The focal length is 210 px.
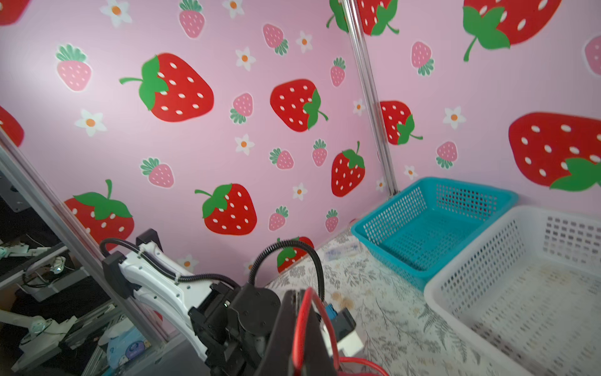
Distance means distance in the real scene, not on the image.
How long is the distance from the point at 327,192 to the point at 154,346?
2.459 ft

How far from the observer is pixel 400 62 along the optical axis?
2.243ft

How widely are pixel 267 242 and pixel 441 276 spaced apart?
539 millimetres

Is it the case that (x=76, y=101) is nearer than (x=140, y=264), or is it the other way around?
(x=140, y=264)

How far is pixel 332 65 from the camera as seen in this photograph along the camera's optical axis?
2.485 feet

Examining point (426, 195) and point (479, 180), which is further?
point (426, 195)

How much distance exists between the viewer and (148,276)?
14.30 inches

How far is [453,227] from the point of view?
632 millimetres

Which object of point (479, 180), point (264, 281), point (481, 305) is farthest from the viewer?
point (264, 281)

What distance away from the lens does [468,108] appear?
57.5 centimetres

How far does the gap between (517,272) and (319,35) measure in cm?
81.3

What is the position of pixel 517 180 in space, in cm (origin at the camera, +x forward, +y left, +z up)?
(54.7, -57.4, 0.7)

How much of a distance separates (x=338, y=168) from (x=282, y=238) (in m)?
0.339

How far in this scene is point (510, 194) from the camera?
51.8 cm

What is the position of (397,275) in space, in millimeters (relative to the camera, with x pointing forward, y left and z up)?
(573, -275, -235)

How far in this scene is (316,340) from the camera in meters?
0.065

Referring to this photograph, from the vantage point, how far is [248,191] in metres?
0.720
